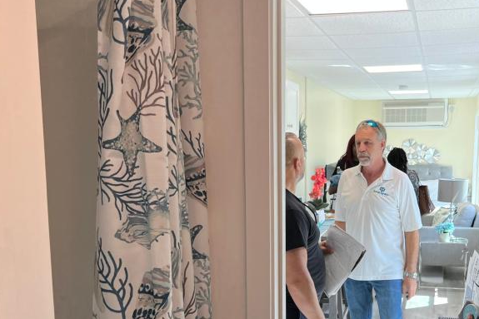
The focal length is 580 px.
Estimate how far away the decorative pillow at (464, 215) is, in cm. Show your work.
Opposite edges: (465, 203), (465, 227)
True size ≈ 30.0 cm
Size in pixels = 227 − 203 = 24 px
Distance from the camera = focal length × true size ÷ size in pixels = 580 × 30.0 ÷ 24 = 725.0 cm
